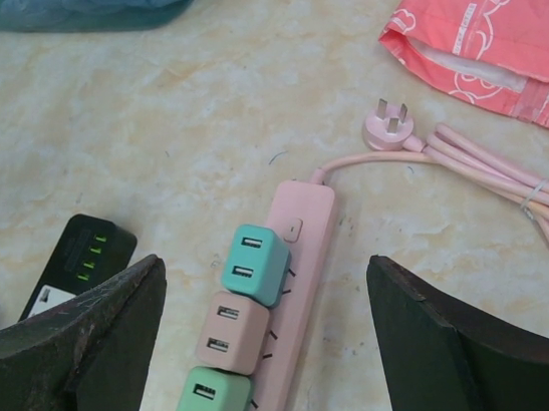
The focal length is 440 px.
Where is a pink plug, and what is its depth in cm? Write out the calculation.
Pixel: (387, 125)
Opposite edges: (364, 124), (414, 126)
Size in the image = sqrt((414 - 364)**2 + (126 - 124)**2) = 50 px
Physical size ~ 3.8 cm
Depth = focal length * physical size / size in the image = 440 * 3.8 / 50 = 33.4 cm
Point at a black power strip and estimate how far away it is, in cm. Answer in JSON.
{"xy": [94, 248], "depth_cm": 33.6}
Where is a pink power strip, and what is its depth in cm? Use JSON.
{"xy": [302, 216], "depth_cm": 30.5}
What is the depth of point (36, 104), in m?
0.462
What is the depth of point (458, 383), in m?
0.078
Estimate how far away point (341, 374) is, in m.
0.283
